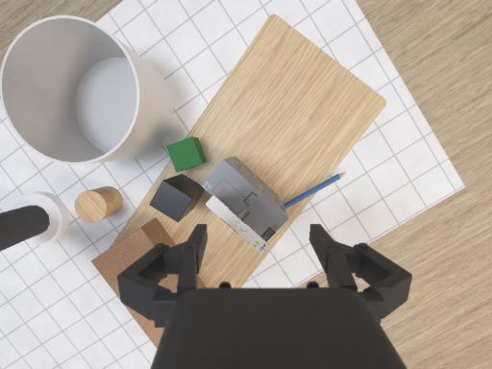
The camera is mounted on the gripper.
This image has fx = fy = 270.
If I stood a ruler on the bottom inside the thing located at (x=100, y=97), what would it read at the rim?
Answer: 12.4 cm
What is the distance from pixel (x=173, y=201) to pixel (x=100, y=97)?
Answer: 22.2 cm
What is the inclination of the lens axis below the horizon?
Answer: 82 degrees
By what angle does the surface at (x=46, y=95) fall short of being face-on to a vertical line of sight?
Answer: 89 degrees
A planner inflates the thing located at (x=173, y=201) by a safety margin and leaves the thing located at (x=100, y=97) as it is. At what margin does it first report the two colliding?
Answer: 5.7 cm
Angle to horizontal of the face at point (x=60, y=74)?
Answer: 89 degrees
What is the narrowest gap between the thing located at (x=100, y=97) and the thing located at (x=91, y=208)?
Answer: 4.9 cm
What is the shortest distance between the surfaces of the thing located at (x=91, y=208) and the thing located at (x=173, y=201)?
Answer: 8.4 cm
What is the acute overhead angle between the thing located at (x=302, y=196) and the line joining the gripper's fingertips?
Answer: 30 degrees
